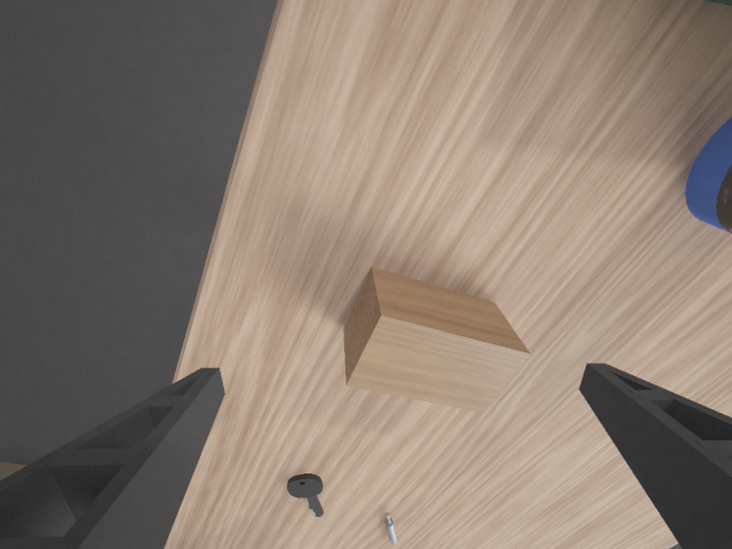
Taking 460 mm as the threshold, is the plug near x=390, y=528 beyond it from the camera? No.
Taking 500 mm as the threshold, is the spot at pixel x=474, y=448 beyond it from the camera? No.
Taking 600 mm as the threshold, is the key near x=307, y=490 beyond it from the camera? No.
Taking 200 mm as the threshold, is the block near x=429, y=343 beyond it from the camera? No.
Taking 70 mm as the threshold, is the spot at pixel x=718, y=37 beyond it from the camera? Yes.
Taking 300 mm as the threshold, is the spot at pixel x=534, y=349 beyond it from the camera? No.
